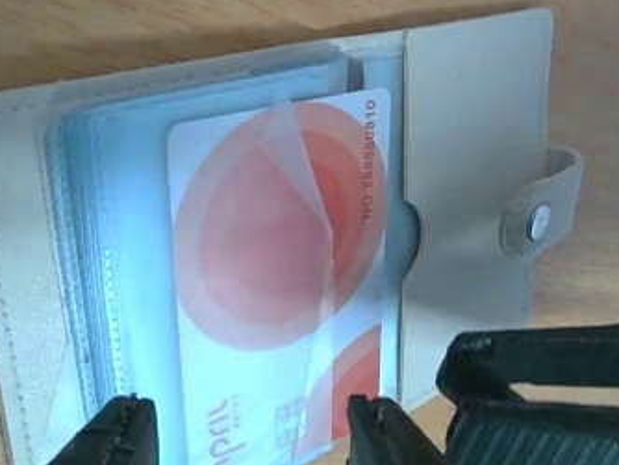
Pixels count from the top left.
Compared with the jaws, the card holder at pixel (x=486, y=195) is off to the right.
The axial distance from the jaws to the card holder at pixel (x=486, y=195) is 4.2 inches.
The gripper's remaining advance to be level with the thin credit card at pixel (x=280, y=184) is 2.5 inches.
